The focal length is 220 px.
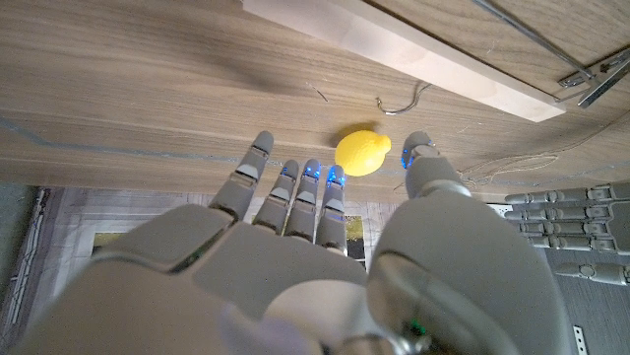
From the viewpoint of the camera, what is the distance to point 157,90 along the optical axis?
229 mm

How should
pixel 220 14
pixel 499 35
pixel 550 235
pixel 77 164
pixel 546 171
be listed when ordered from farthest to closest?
pixel 546 171 > pixel 77 164 > pixel 550 235 > pixel 499 35 > pixel 220 14

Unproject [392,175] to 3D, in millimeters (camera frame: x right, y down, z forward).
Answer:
(165, -21, 492)

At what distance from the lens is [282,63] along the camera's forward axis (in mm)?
202

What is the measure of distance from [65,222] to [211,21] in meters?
0.652

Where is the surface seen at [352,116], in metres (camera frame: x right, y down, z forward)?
(0.044, -0.082, 0.283)

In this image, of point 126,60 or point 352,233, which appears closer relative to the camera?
point 126,60

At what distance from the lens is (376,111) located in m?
0.275

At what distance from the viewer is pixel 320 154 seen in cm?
38.5

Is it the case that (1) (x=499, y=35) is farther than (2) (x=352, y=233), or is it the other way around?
(2) (x=352, y=233)

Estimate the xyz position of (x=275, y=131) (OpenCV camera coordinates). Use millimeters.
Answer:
(-62, -70, 310)

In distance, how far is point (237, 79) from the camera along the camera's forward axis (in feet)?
0.719

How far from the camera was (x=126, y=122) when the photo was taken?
0.283 metres

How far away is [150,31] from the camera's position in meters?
0.170

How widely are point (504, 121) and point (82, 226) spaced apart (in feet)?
2.844

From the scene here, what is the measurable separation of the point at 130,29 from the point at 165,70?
3.9 cm

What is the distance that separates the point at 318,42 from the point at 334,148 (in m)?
0.191

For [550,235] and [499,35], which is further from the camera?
[550,235]

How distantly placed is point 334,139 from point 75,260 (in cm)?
64.8

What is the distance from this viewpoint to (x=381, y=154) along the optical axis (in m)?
0.297

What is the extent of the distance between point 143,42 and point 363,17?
17.8 centimetres

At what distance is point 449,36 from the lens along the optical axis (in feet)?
0.595

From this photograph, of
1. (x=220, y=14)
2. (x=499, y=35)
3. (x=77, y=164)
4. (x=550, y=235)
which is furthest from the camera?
(x=77, y=164)
